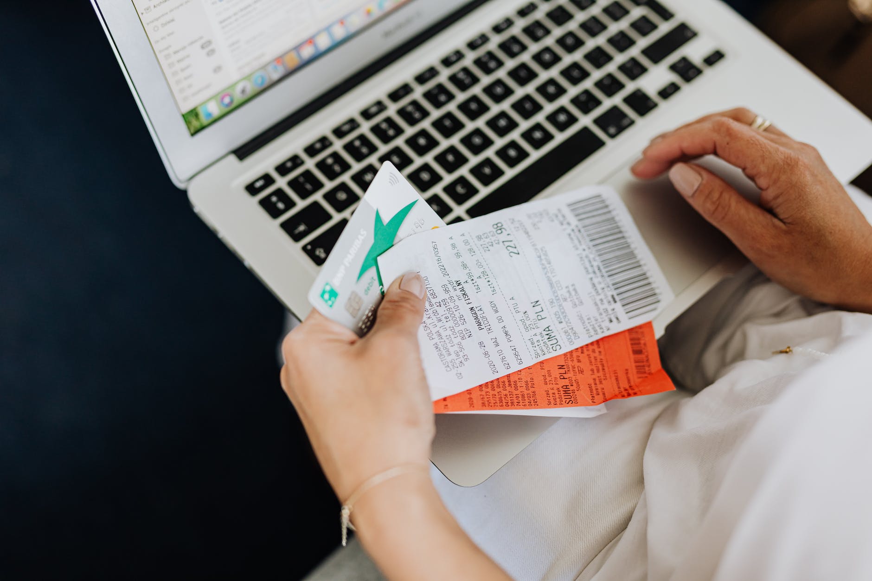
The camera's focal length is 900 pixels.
How far from the camera would you say the credit card at <364, 247> is? Measure in inches. Answer in JSON.
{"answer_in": 17.4}
So how far is the credit card at <364, 247> from the orange paper receipt at <574, 377>? Measure in inches. Answer in JSON.
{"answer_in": 5.7}
What's the range from the camera to the orange paper receipt at <574, 377>? Measure in inches. Answer in JSON.
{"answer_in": 19.6}
Could you check which is nearer to the camera, the white paper receipt at <528, 285> or the spot at <819, 495>? Answer in JSON.
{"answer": "spot at <819, 495>"}
Which is farther out, the spot at <169, 9> or the black keyboard key at <540, 173>? Answer in JSON.
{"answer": "black keyboard key at <540, 173>"}
In this picture, how far from the camera is the spot at <857, 384>? Measure in inches. Answer in JSON.
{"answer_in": 16.8}
What distance separates the spot at <282, 264> from the camera? Measure in inches. Answer in JSON.
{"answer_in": 20.9}
